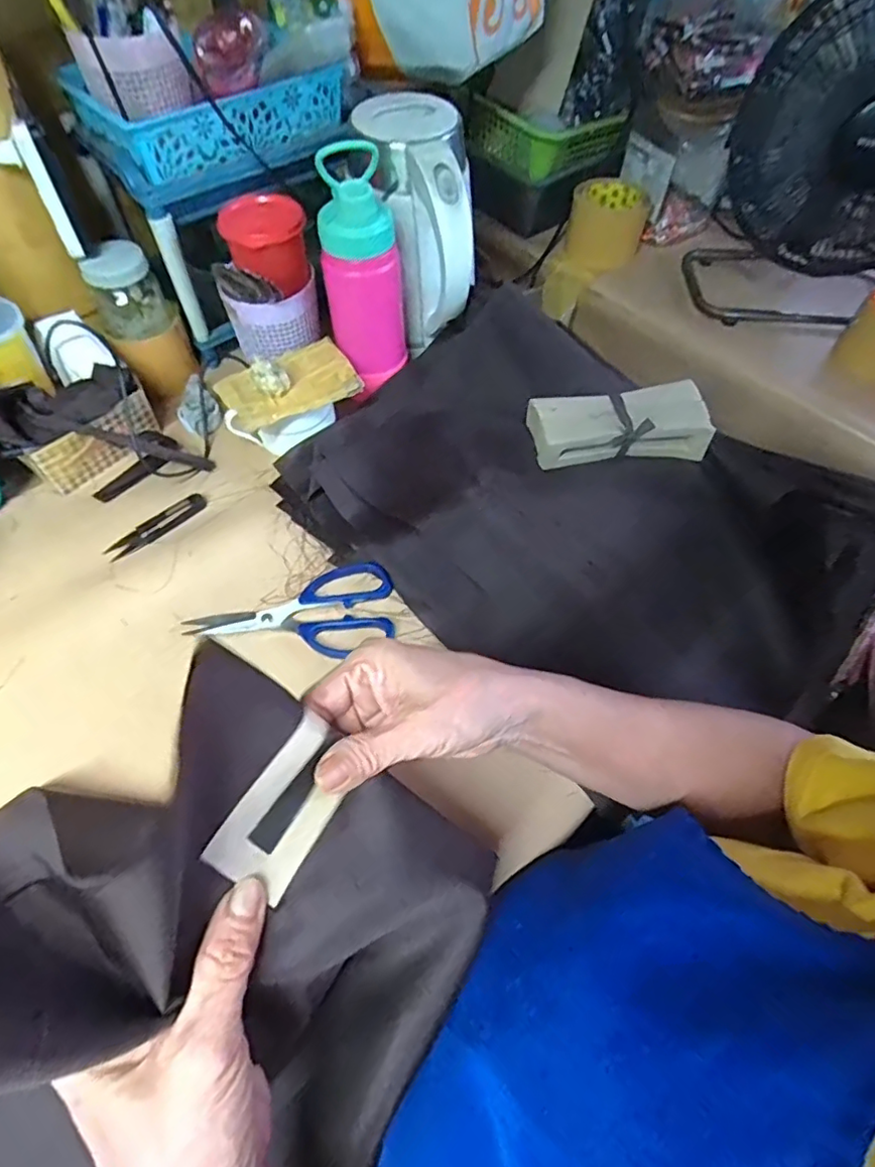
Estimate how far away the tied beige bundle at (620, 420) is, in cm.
56.3
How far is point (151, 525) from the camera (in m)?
0.546
